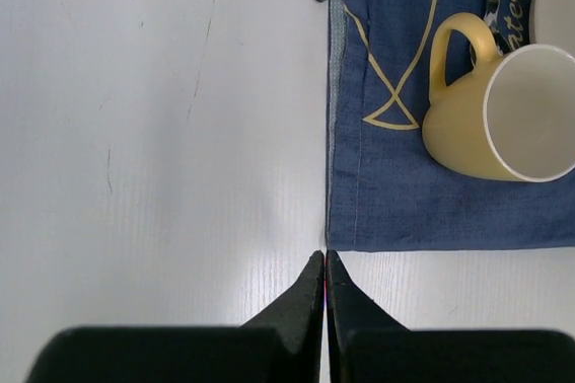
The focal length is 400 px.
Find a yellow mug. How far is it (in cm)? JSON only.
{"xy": [517, 121], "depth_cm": 28.5}
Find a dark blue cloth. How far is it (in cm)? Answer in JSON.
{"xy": [396, 200], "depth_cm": 31.7}
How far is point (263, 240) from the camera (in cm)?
30.3
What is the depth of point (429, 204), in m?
0.322
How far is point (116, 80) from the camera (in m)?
0.273
